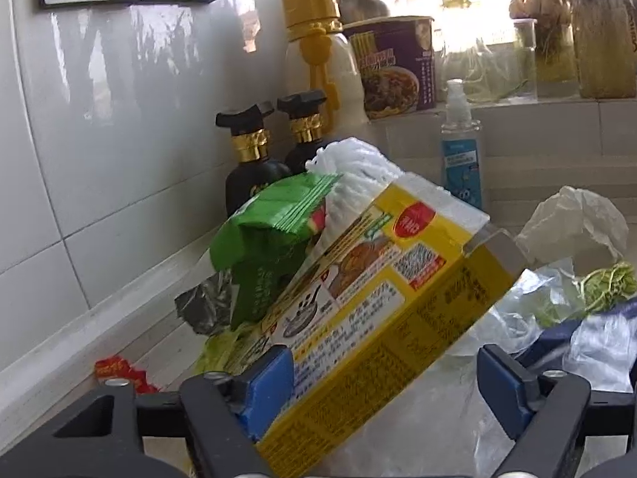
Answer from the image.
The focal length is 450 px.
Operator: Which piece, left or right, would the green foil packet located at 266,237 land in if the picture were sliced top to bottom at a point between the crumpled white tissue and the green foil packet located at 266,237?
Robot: Left
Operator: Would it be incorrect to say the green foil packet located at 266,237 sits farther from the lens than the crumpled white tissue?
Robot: Yes
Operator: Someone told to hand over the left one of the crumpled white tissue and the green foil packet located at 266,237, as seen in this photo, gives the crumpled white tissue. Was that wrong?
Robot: Yes
